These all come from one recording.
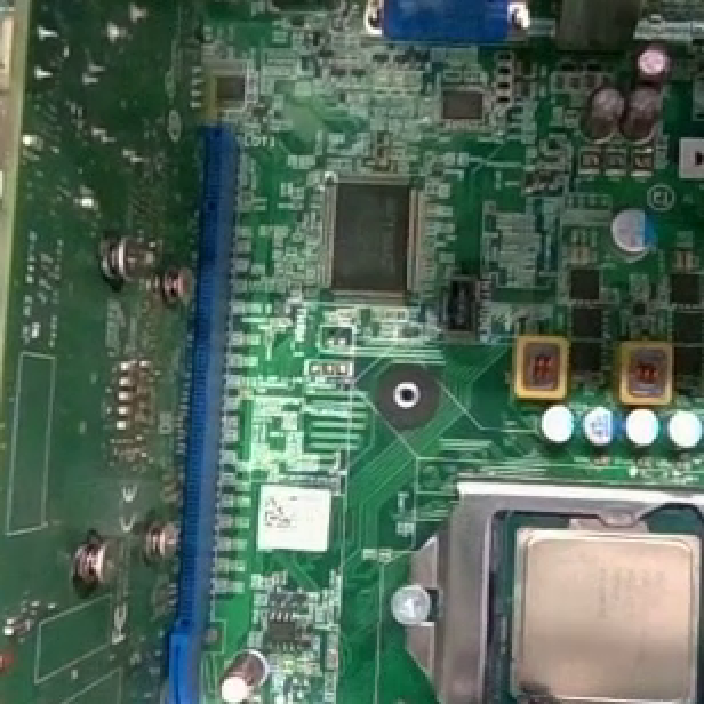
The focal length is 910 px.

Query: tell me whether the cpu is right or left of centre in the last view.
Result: Right.
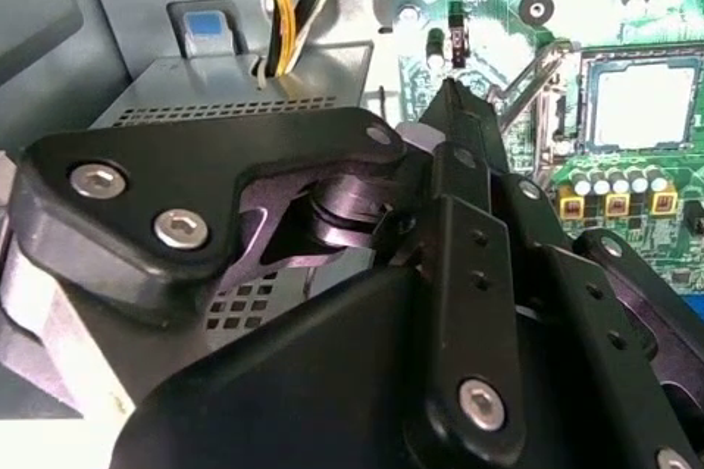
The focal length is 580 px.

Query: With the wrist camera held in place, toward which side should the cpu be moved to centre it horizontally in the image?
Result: Left.
